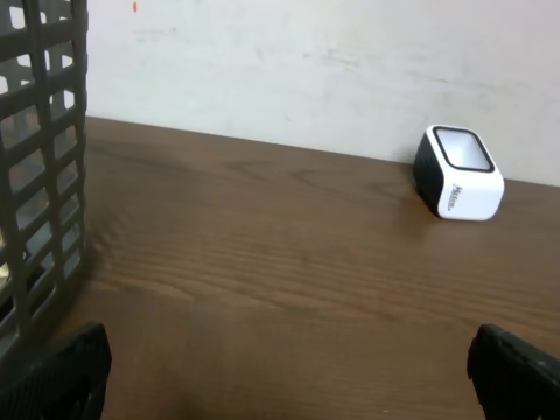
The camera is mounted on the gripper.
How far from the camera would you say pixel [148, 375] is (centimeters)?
approximately 26.0 cm

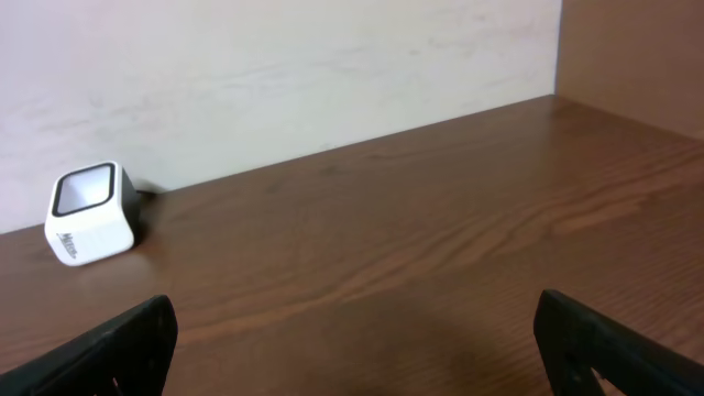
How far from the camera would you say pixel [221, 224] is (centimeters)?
approximately 48.0 cm

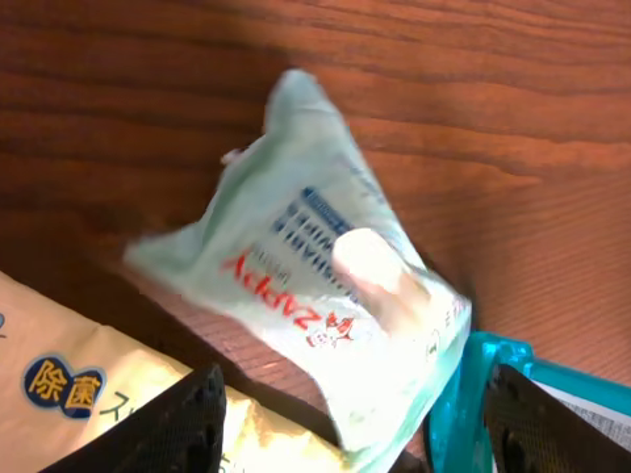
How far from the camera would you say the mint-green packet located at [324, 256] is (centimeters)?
approximately 13.8 cm

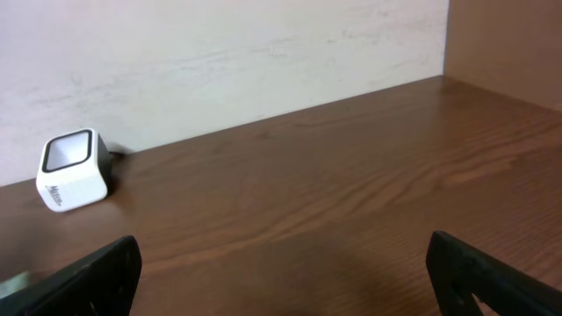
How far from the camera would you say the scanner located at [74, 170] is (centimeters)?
approximately 42.8 cm

